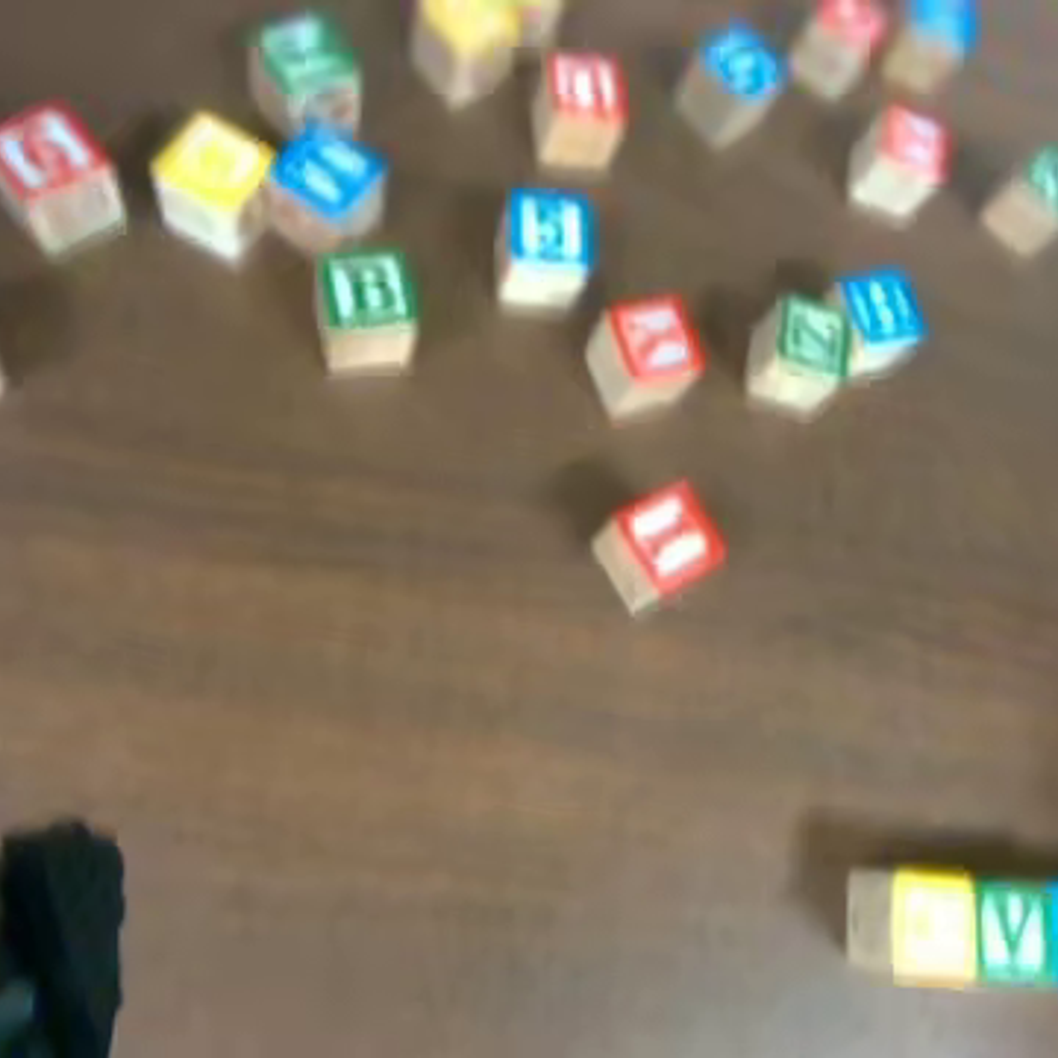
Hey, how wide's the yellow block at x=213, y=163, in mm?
In reality, the yellow block at x=213, y=163 is 32mm wide.

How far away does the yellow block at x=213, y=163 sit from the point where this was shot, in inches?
The yellow block at x=213, y=163 appears at a camera distance of 12.8in.

